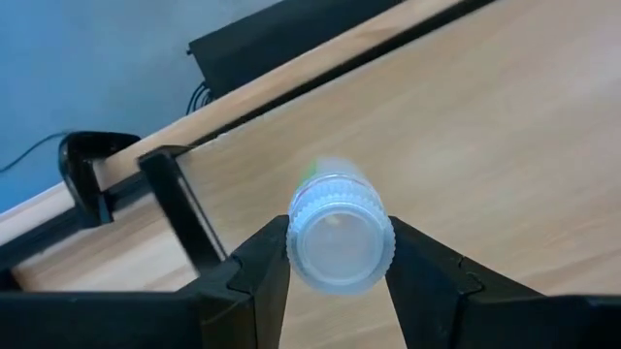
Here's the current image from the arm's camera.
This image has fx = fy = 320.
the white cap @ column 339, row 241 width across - 31 mm.
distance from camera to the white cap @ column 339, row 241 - 92 mm.
